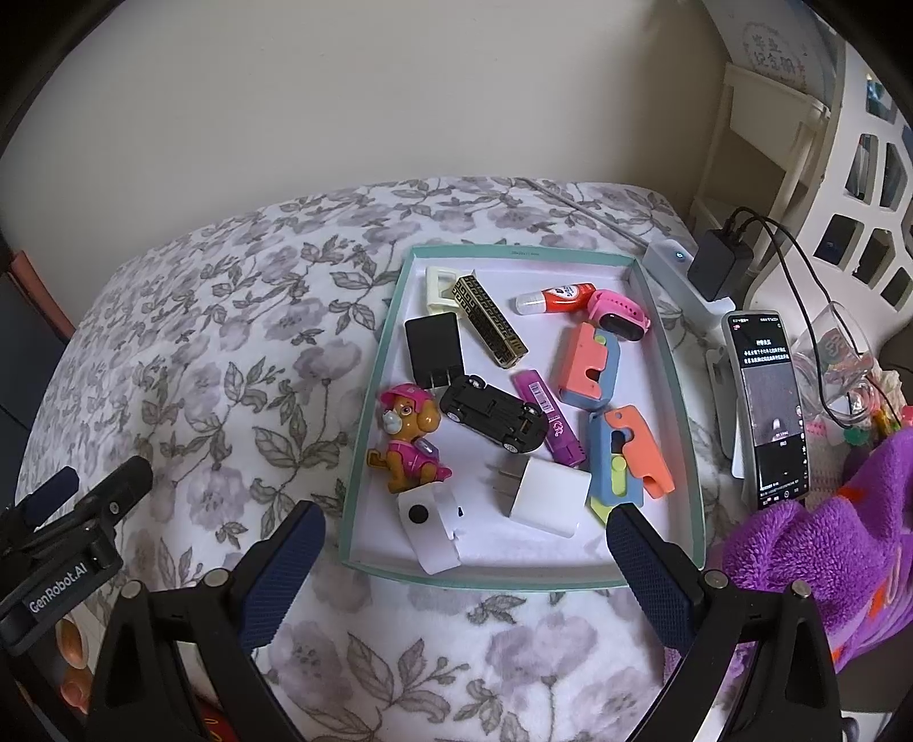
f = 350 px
Query: If the black toy car and the black plug adapter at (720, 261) are sorted by x with reverse=True, which ends up last, the black toy car or the black plug adapter?
Result: the black toy car
Query: If you pan a magnifier downward starting at the photo's top edge, which of the black plug adapter or the black toy car does it pass over first?
Result: the black plug adapter
Query: If a crop box centered on the black toy car were slid until it was centered on the black plug adapter, would it slide left or right?
Result: right
